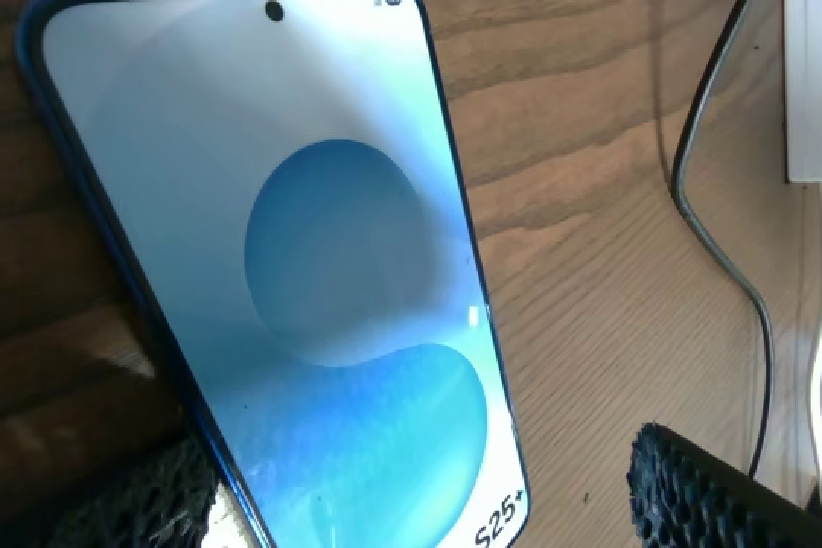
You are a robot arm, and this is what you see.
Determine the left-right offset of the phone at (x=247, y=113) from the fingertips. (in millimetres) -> Left 30 millimetres.
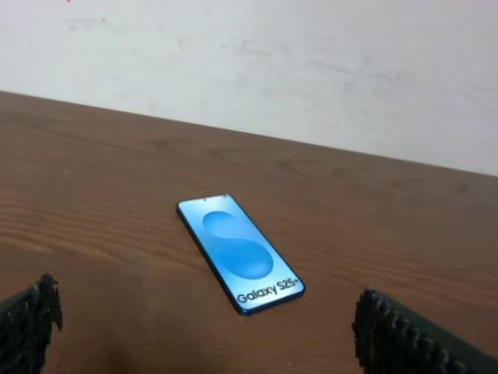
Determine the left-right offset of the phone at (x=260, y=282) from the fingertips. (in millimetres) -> Right 51 millimetres.
